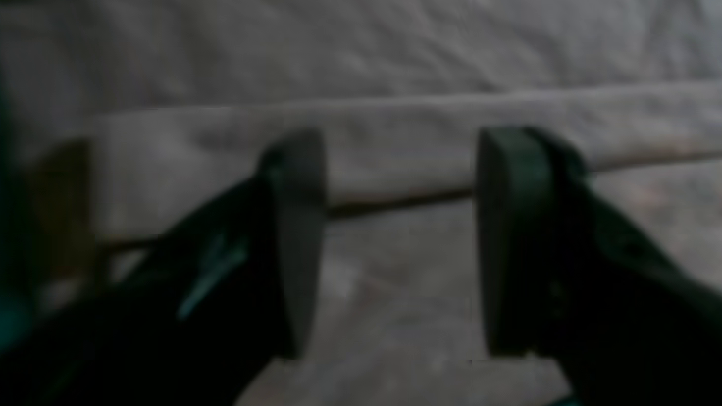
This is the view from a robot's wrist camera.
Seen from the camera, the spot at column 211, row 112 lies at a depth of 7.6 in.
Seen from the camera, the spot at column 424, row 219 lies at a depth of 7.9 in.
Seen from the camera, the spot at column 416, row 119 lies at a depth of 8.0 in.
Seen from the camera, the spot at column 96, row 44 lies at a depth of 7.8 in.
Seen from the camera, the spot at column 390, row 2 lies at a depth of 8.6 in.
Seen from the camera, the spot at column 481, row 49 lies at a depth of 8.7 in.
